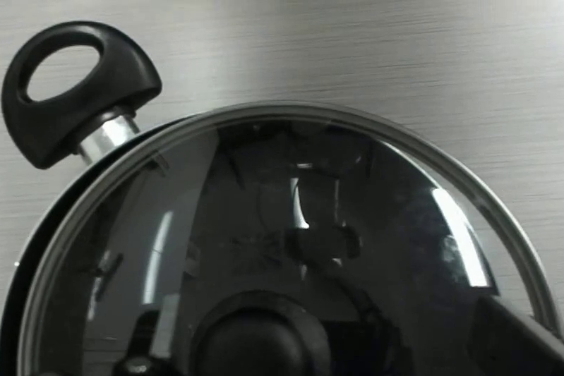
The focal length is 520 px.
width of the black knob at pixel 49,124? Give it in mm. 79 millimetres.
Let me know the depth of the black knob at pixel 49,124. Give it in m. 0.267 metres.
